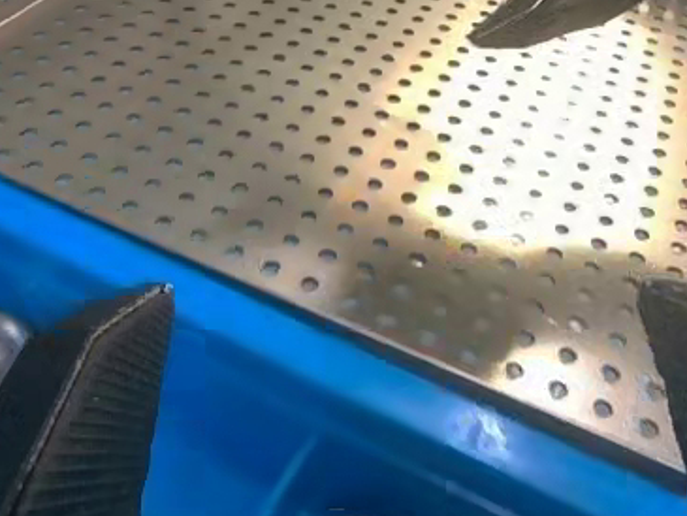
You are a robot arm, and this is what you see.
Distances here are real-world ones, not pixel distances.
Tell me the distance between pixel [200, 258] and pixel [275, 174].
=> 5.3 cm
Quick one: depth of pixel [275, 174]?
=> 29.6 cm
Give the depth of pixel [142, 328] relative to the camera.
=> 9.2 cm
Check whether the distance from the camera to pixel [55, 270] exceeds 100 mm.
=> yes
